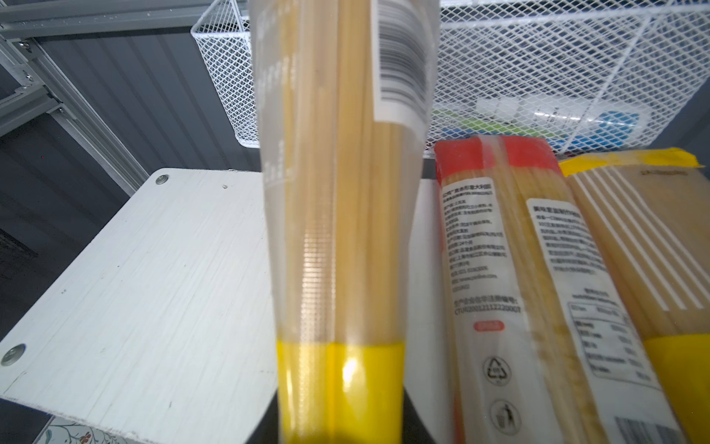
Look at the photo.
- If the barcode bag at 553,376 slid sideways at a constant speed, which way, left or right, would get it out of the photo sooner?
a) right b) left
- a)
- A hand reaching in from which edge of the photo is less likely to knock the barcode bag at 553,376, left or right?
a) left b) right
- a)
